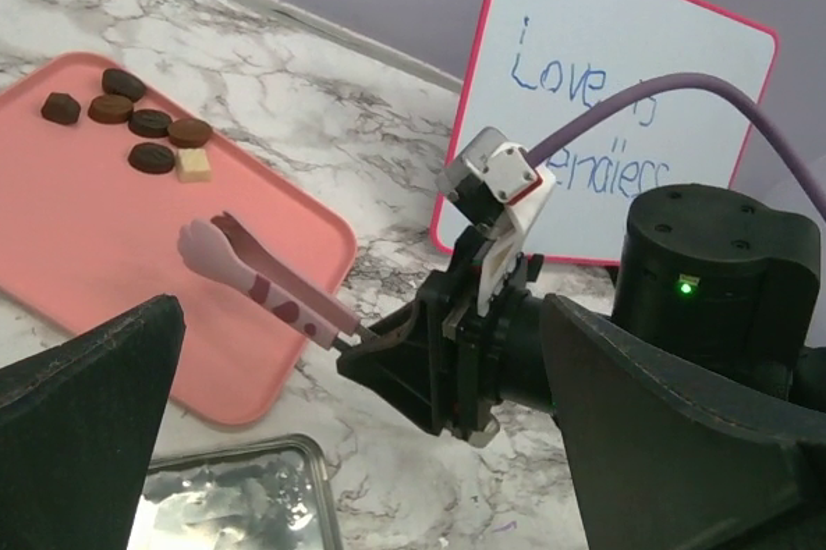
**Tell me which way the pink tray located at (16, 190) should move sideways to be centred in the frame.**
right

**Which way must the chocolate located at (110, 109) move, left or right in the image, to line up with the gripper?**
right

